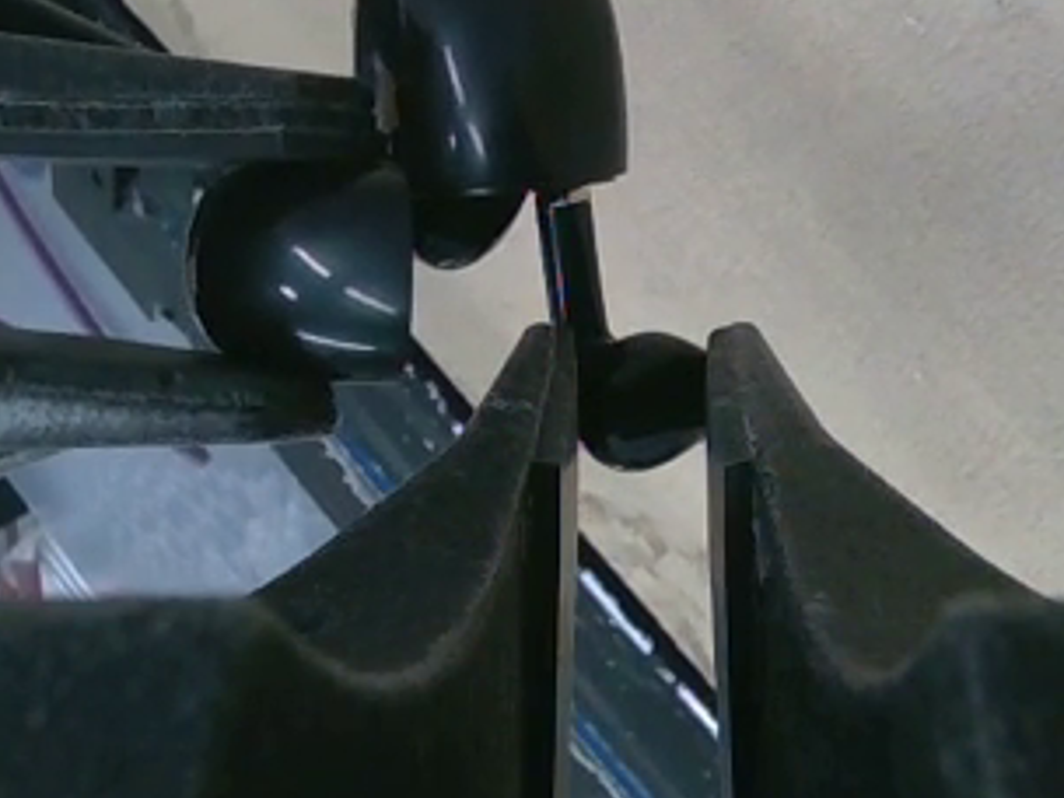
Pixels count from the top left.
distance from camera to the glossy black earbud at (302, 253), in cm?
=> 13.4
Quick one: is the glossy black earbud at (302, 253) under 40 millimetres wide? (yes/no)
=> yes
